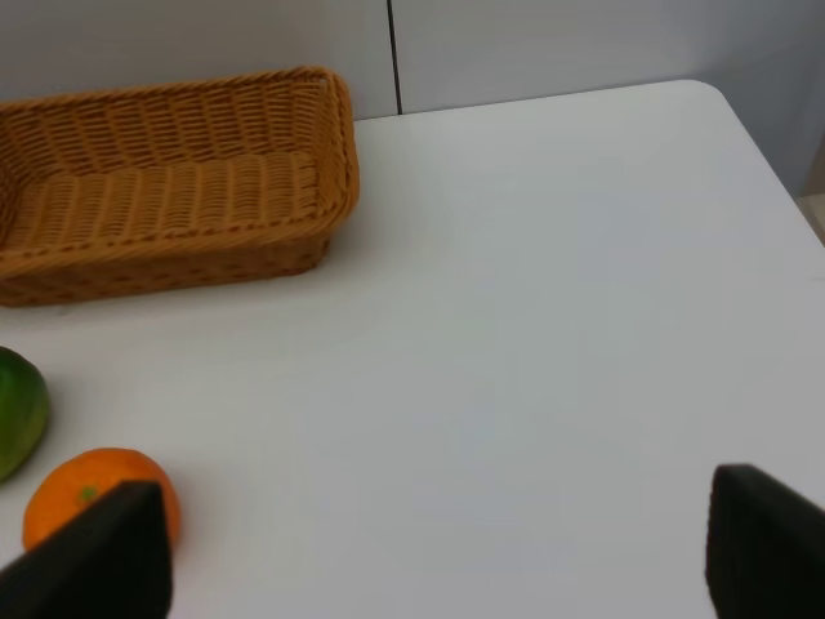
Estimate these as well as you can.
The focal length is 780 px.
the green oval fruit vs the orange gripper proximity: orange
